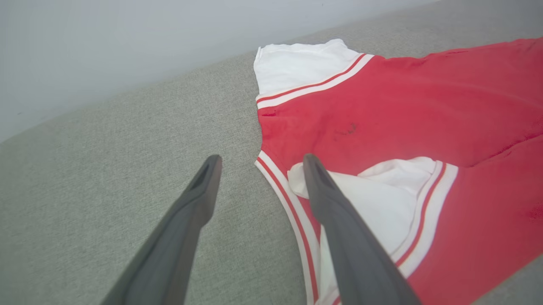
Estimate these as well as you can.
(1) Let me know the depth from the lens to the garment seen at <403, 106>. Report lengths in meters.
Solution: 0.235 m.
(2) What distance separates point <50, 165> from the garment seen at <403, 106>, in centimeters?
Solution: 41.7 cm.
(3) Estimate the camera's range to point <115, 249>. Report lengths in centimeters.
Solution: 17.2 cm.
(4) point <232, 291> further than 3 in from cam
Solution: Yes.
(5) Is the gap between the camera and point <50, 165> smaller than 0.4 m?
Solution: Yes.
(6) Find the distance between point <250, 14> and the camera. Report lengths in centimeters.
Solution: 41.7 cm.
